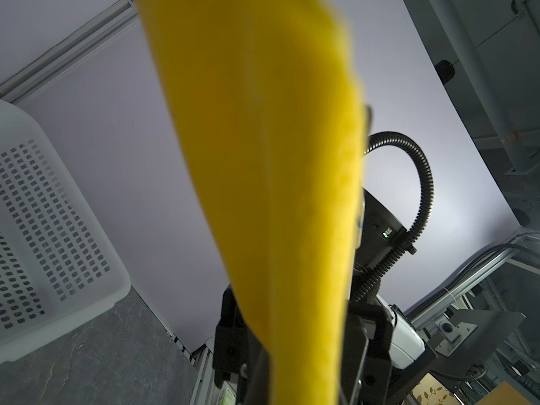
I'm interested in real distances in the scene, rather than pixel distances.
the spot at (133, 90)–the spot at (15, 246) distance: 0.383 metres
the spot at (378, 72) depth value: 0.660 metres
the spot at (133, 90) distance to camera: 0.648 metres
estimated depth of the spot at (34, 65): 0.604 metres
closer to viewer the spot at (15, 246) vs the spot at (164, 397): the spot at (15, 246)
the spot at (106, 366) range from camera: 0.460 metres
3D dist the spot at (106, 366) to the spot at (164, 397): 0.134 metres
distance from camera to the spot at (87, 79): 0.640 metres
